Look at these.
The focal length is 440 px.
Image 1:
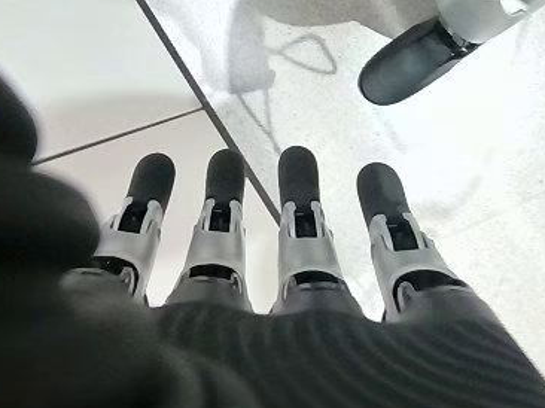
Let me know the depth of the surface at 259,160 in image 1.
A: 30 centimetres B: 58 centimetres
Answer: B: 58 centimetres
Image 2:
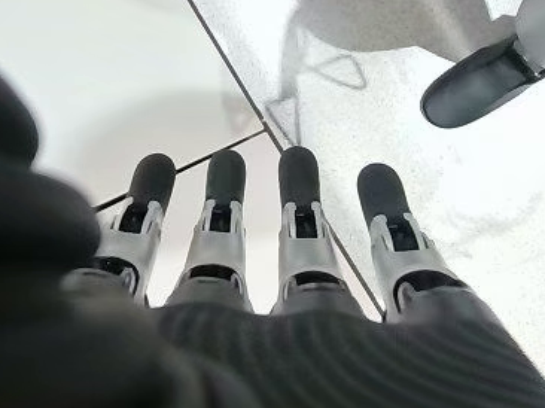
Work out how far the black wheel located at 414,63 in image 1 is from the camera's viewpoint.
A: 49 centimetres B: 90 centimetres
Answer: A: 49 centimetres
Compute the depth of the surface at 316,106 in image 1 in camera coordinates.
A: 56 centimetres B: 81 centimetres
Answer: A: 56 centimetres
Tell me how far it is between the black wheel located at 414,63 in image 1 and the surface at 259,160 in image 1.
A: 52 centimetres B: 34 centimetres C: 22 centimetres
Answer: C: 22 centimetres
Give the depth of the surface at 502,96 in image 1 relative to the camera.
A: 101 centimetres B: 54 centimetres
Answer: B: 54 centimetres
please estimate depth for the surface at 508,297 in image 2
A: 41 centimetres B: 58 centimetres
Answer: B: 58 centimetres
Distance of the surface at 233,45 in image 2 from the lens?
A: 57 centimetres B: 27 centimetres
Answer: A: 57 centimetres
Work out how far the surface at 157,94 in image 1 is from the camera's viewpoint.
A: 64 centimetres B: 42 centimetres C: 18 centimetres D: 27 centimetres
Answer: B: 42 centimetres
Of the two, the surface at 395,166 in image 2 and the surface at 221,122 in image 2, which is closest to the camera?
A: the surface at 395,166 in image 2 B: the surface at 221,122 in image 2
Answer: B: the surface at 221,122 in image 2
